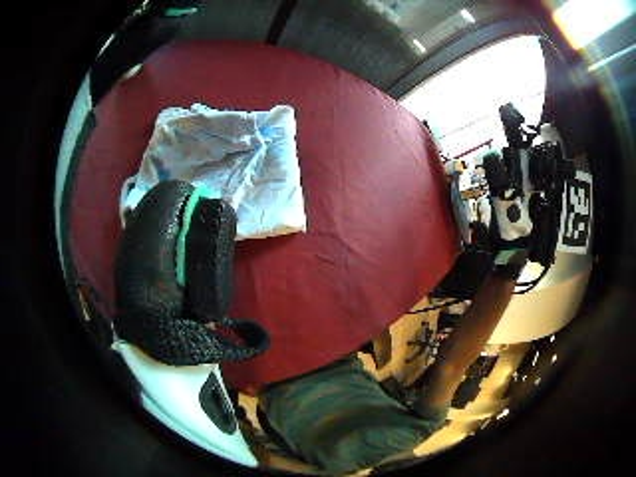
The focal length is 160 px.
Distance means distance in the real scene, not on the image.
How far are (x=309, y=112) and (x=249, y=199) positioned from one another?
199 mm

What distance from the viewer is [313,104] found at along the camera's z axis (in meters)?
0.270

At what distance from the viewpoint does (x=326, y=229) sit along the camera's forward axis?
252 millimetres

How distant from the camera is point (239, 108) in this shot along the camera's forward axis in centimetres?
19.4

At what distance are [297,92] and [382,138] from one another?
0.770 ft

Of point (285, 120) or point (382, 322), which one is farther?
point (382, 322)

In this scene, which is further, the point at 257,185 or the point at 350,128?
the point at 350,128

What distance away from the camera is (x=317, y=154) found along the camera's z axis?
0.260m

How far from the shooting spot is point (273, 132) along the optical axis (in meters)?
0.192

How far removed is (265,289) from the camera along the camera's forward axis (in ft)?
0.619

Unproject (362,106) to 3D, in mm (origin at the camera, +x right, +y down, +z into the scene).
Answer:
(82, -263, 349)

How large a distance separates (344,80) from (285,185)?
0.359 meters

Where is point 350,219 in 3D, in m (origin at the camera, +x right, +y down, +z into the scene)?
(0.035, 0.023, 0.279)

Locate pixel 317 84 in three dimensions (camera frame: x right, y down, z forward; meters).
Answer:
(-0.032, -0.279, 0.284)

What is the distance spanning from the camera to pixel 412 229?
379mm

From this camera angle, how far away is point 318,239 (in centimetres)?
24.2

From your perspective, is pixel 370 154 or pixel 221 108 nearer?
pixel 221 108

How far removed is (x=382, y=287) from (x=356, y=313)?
0.267 ft

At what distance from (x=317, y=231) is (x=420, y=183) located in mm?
373

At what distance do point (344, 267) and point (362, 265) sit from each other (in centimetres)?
4.2

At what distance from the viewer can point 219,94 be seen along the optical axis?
17.6 cm
